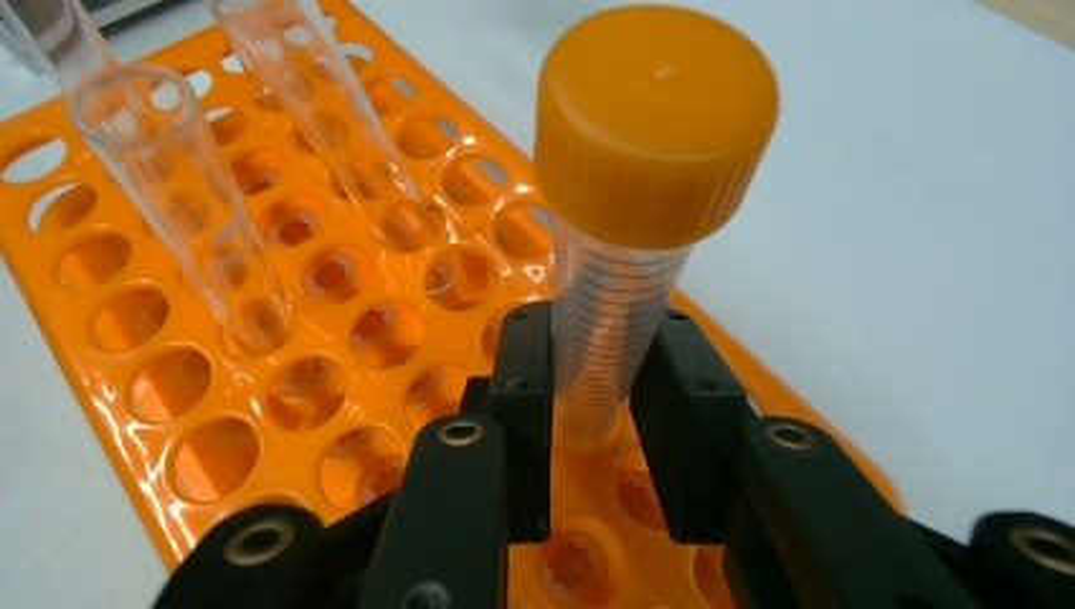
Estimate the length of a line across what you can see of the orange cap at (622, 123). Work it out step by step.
Real span ≈ 1.8 cm
Edges: (539, 114), (765, 140)
Apparent span = √((765 − 539)² + (140 − 114)²) = 227 px
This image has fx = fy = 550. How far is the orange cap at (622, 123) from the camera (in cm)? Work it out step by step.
Depth = focal length × real span / apparent span = 550 × 1.8 / 227 = 4.4 cm
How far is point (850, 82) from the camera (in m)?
0.241
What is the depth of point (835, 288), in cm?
19.3
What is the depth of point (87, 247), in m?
0.143
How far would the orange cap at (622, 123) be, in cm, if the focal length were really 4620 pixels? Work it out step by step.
Depth = focal length × real span / apparent span = 4620 × 1.8 / 227 = 36.6 cm
